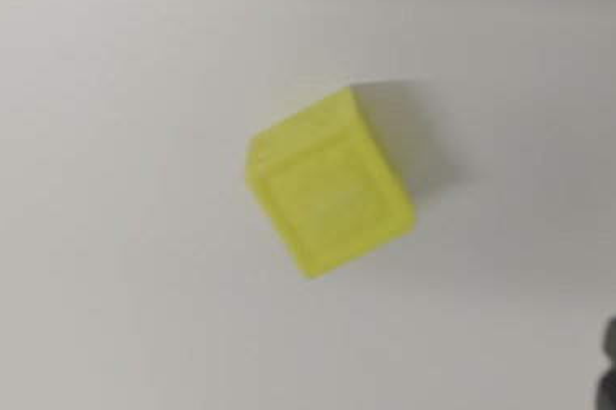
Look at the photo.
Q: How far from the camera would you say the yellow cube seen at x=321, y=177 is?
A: Around 33.6 centimetres.
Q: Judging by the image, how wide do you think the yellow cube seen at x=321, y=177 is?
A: Something like 5.3 centimetres.
